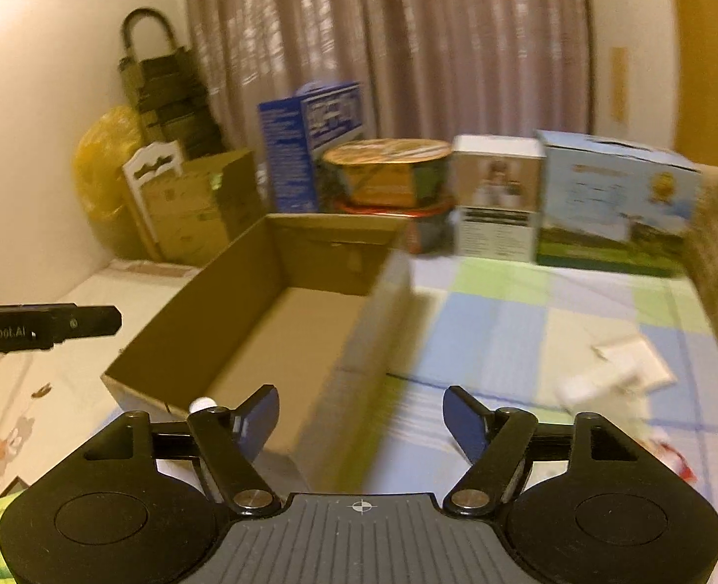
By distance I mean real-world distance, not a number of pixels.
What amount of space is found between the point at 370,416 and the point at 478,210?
1.167 feet

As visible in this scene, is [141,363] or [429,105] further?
[429,105]

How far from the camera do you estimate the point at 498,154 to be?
1.593 feet

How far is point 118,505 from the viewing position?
0.046 m

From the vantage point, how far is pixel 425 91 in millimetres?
1323

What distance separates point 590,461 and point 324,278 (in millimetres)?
503

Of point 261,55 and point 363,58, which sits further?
point 261,55

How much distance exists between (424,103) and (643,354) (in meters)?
1.299

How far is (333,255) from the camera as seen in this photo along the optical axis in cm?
51.9

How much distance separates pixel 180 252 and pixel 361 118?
0.969 meters

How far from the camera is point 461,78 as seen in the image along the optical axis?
1.263m

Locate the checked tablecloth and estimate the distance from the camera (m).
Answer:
(511, 317), 0.469 m

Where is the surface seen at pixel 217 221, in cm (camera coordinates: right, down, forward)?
(-48.5, -24.4, 118.8)

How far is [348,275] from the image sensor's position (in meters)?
0.531

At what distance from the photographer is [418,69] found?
1264mm

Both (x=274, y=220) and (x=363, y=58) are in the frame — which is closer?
(x=274, y=220)

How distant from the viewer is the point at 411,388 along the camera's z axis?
40.0cm

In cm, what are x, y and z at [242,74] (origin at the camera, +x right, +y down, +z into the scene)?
(-59.0, -110.3, 157.7)
